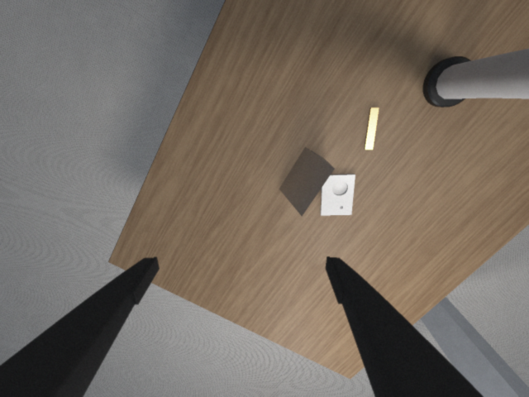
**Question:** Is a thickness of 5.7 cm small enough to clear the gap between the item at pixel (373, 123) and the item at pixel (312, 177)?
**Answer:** yes

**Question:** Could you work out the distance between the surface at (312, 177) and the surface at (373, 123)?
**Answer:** 17.6 cm

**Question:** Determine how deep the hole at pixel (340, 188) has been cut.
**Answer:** 0.8 cm

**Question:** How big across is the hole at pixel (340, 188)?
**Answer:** 3.7 cm

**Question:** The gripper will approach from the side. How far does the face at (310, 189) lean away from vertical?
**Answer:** 27 degrees

